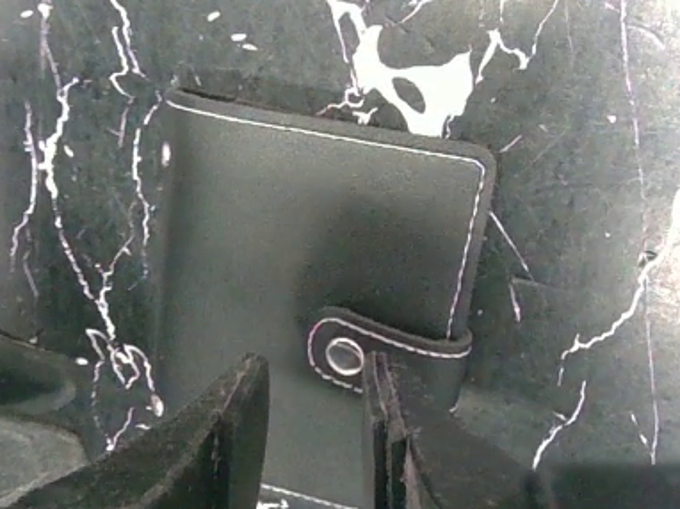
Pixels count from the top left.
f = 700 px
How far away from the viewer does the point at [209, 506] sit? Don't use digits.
Eight centimetres.
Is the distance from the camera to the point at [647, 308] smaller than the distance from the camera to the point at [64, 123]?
Yes.
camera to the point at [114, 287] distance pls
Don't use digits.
Twenty centimetres.
